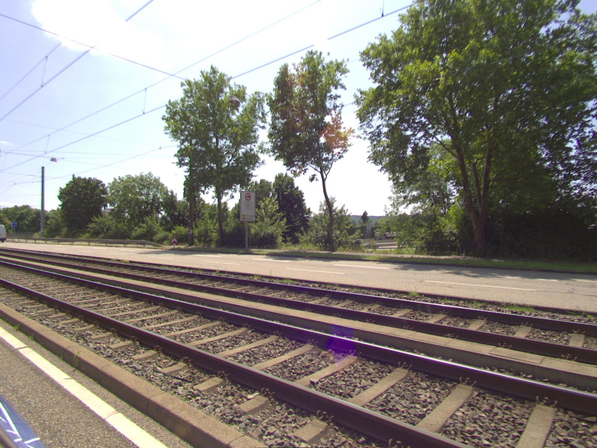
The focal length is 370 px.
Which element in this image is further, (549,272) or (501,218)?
(501,218)

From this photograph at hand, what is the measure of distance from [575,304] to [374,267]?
938 centimetres

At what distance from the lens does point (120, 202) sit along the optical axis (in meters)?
50.9

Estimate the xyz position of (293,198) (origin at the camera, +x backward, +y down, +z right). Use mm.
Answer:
(-57887, -3886, -833)

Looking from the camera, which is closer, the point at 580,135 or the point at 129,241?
the point at 580,135

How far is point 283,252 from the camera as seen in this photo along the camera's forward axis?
31.1 meters

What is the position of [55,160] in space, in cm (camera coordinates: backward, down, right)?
(-3612, -599, -2372)

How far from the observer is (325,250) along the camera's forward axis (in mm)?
31070

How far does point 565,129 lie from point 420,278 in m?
14.1

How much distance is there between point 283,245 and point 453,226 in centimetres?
1489

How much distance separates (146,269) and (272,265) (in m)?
5.52

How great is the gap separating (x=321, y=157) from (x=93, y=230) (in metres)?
41.6

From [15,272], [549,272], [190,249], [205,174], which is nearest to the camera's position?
[15,272]

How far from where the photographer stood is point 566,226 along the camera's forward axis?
2336 cm

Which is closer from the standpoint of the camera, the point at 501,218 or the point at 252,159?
the point at 501,218

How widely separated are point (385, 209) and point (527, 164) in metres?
40.8

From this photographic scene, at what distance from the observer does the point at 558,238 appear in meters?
23.0

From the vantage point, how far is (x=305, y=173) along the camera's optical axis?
28267mm

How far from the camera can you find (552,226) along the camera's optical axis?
23517 millimetres

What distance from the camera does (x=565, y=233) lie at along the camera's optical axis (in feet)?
75.5

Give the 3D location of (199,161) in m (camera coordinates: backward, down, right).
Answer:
(-37.64, -6.17, -10.10)

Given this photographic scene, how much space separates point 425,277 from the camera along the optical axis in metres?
12.9

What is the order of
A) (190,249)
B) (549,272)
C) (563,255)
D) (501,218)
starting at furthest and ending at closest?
(190,249), (501,218), (563,255), (549,272)
